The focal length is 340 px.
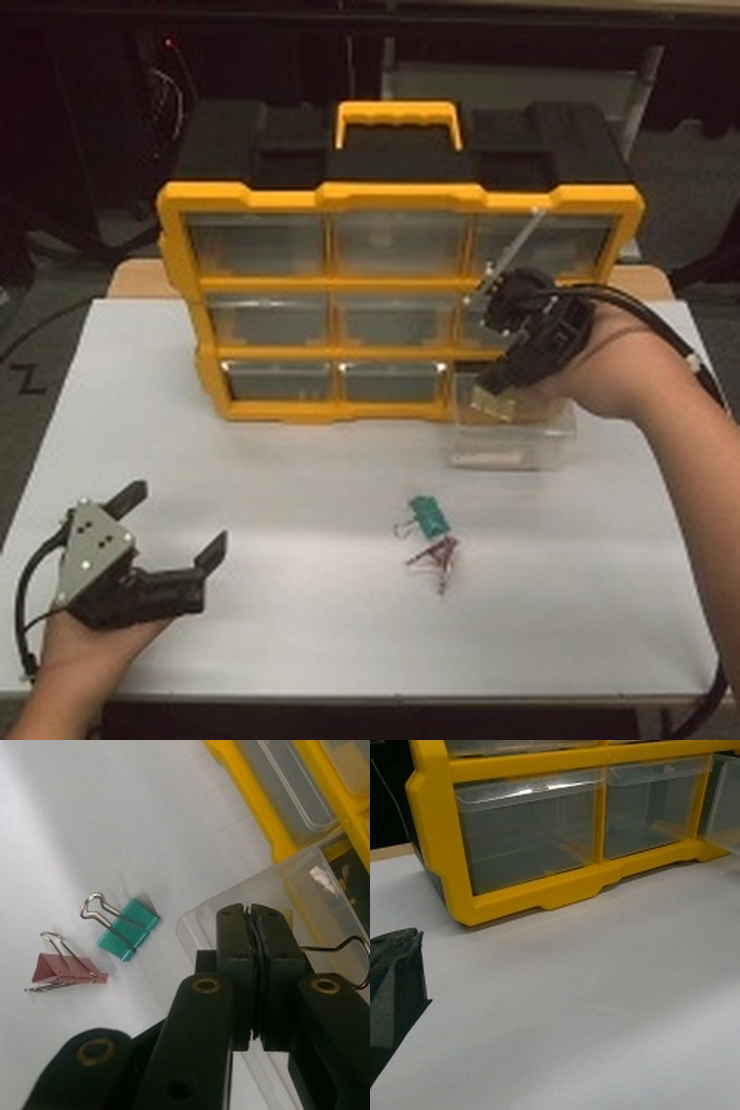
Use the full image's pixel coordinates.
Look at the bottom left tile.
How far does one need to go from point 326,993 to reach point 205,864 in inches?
8.06

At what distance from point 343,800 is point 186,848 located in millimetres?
143

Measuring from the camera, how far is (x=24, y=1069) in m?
0.263

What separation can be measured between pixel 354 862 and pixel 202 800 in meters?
0.125

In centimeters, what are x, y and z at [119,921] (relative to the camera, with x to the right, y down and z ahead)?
(-4.6, -0.3, 24.3)

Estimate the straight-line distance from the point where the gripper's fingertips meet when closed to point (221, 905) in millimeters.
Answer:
51

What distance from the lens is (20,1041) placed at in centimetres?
26.4

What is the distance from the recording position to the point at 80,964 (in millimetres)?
246

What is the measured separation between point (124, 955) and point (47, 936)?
6.2cm

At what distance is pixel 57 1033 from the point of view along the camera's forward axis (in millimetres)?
263

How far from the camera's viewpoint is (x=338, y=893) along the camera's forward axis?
6.05 inches

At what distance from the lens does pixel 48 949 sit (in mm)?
267

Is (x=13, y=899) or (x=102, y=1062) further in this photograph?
(x=13, y=899)

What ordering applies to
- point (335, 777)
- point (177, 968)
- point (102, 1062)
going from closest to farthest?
point (102, 1062), point (335, 777), point (177, 968)

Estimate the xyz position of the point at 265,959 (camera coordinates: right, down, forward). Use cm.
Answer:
(2.0, 0.9, 8.2)

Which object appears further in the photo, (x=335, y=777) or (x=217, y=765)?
(x=217, y=765)

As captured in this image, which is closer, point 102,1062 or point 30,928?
point 102,1062

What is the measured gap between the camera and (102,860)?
26.8 cm

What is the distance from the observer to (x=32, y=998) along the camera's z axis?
26.6 centimetres

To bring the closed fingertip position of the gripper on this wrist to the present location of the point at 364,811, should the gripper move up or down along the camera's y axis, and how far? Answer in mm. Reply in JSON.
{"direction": "up", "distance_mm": 55}

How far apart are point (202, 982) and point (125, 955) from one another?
0.608 feet

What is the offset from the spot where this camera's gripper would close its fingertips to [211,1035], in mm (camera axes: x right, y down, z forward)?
(-16, 13, -52)

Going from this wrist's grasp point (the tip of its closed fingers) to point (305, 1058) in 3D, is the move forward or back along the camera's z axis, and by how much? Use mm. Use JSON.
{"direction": "back", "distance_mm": 41}

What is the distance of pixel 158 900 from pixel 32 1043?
0.142 meters

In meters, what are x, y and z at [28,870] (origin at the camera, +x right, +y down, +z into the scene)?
(-0.119, -0.042, 0.271)

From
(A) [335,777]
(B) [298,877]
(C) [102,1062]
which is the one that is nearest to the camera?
(C) [102,1062]

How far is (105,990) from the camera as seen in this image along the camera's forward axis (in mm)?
263
